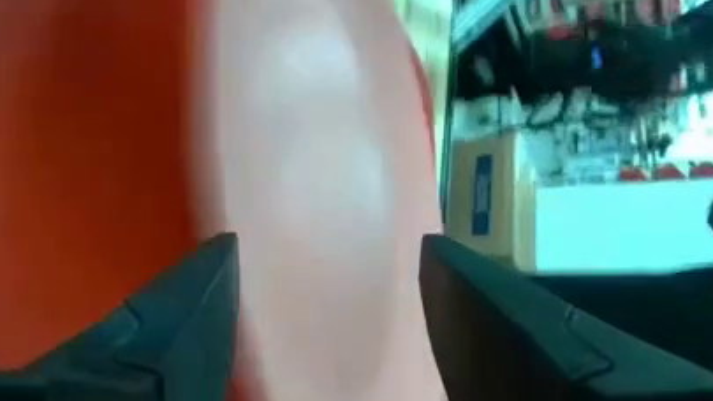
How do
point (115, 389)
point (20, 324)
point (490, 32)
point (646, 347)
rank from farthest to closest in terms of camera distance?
point (490, 32) > point (20, 324) > point (646, 347) > point (115, 389)

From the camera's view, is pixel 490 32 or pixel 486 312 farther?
pixel 490 32

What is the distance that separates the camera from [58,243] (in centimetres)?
14.2

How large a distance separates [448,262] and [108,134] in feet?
0.334

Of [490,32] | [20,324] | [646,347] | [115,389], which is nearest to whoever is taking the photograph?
[115,389]

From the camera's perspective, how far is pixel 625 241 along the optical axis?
389.2cm

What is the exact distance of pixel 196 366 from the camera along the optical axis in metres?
0.072

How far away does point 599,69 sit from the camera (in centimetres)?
68.1

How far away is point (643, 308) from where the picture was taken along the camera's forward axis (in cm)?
78.3

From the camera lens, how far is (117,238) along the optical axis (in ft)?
0.497

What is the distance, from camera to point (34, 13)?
0.451ft

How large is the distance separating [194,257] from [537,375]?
0.171 feet

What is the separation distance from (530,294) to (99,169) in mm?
116

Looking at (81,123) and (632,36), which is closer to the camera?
(81,123)

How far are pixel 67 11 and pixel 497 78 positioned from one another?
61.2 cm

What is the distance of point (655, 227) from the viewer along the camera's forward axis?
12.615ft

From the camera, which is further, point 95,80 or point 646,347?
point 95,80

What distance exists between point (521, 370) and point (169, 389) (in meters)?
0.043

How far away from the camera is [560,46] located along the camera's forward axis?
0.694 meters

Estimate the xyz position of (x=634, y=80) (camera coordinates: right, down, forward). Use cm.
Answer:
(30.7, -13.6, 66.8)

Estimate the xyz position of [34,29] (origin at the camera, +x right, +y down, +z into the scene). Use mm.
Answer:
(-85, -45, 138)

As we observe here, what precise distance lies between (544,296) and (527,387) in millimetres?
14

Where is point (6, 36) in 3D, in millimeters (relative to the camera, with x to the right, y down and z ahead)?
(-89, -42, 132)
